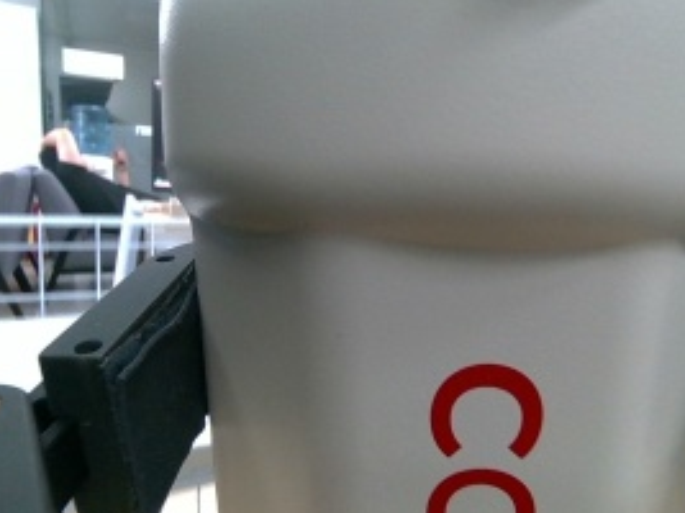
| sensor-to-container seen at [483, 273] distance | 6.0 centimeters |
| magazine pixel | No magazine in view |
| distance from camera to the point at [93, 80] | 400.9 centimeters |
